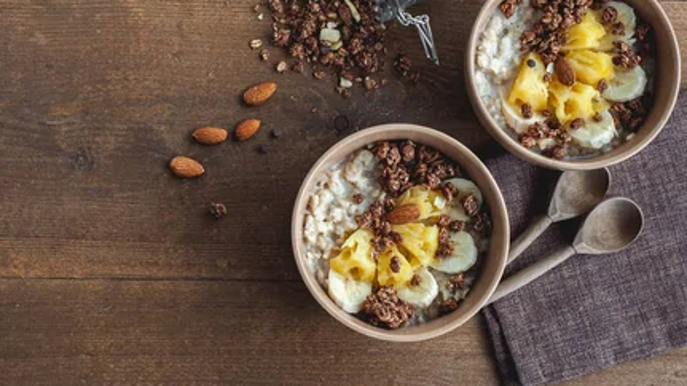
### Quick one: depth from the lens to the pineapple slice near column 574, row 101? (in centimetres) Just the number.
87.2

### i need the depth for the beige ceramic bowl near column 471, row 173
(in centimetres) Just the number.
87.5

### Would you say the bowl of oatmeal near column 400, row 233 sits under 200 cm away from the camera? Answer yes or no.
yes

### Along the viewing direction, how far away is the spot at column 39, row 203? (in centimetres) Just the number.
93.4

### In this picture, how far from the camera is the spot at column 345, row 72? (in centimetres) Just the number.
92.8

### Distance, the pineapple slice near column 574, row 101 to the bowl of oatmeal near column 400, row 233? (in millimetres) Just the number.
145

